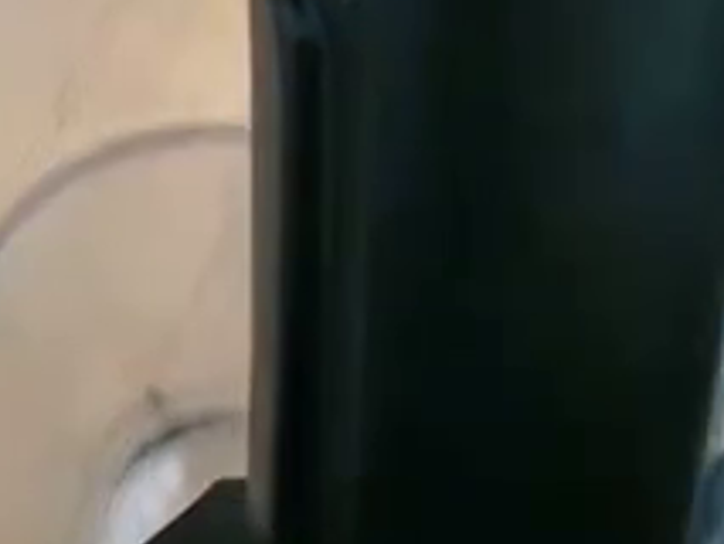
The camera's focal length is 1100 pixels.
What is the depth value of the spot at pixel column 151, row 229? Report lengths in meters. In this image, the depth of the spot at pixel column 151, row 229 is roughly 0.240 m.
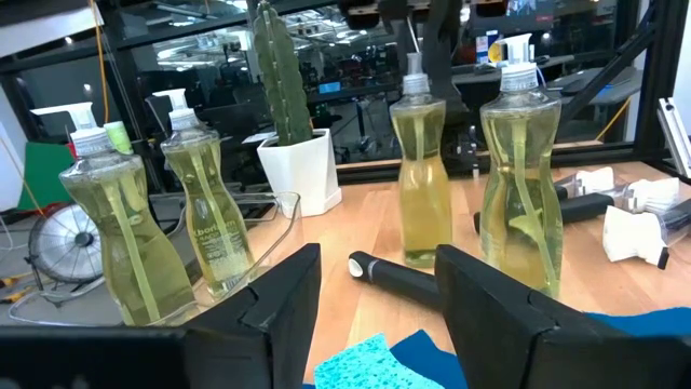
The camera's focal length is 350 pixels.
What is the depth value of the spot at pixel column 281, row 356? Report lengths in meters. In this image, the depth of the spot at pixel column 281, row 356 is roughly 0.066 m.
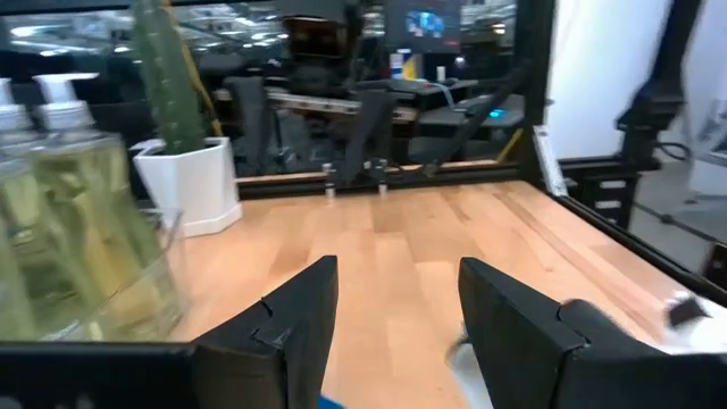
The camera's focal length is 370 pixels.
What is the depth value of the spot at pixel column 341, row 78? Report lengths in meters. In this image, the depth of the spot at pixel column 341, row 78 is roughly 0.305 m.
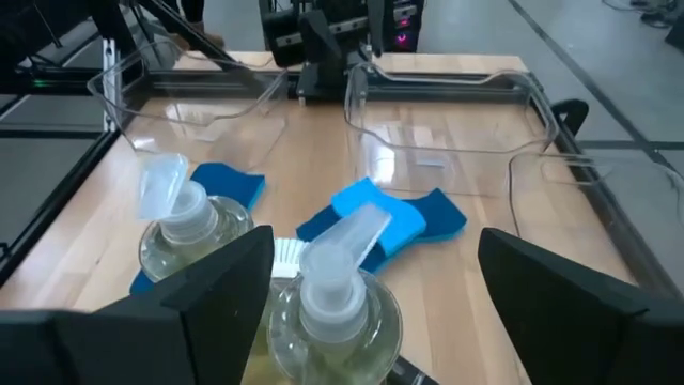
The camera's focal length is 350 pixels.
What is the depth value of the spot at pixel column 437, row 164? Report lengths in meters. In this image, the depth of the spot at pixel column 437, row 164 is roughly 0.516 m.
